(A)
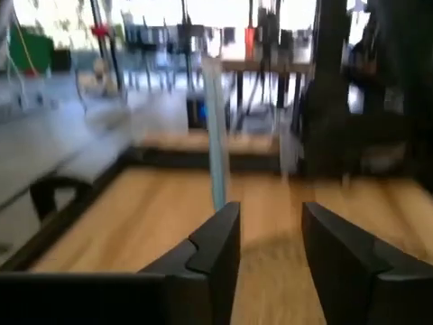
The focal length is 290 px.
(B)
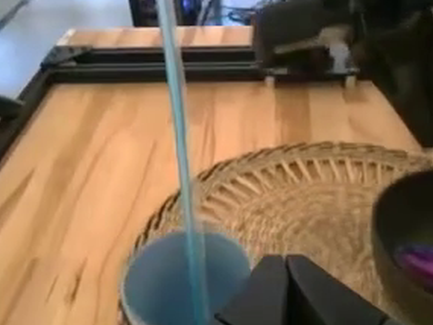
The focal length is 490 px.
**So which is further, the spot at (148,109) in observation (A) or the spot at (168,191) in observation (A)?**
The spot at (148,109) in observation (A).

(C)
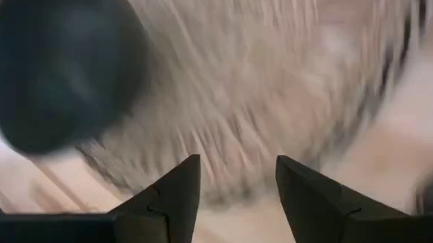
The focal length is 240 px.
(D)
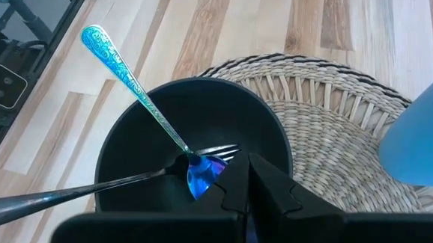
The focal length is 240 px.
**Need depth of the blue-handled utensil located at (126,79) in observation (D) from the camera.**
0.7 feet.

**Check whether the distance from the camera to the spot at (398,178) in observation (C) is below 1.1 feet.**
Yes.

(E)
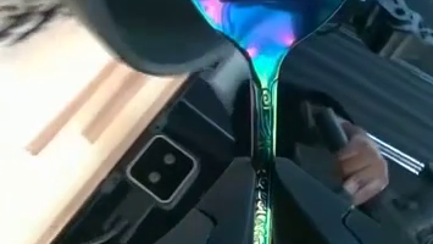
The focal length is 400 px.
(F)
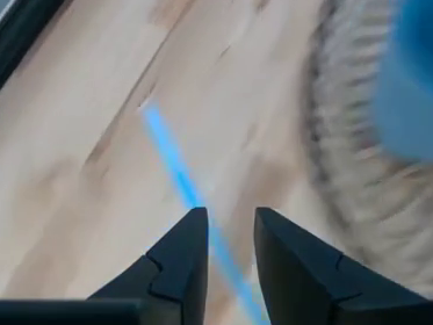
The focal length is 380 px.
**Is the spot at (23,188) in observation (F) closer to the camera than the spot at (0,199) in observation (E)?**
No.

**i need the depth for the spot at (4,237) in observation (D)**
0.9 feet.

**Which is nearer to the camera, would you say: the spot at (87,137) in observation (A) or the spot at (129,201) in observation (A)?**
The spot at (129,201) in observation (A).

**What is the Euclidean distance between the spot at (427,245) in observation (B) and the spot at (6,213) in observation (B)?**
1.3 feet.

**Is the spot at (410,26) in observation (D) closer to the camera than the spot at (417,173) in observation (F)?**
No.

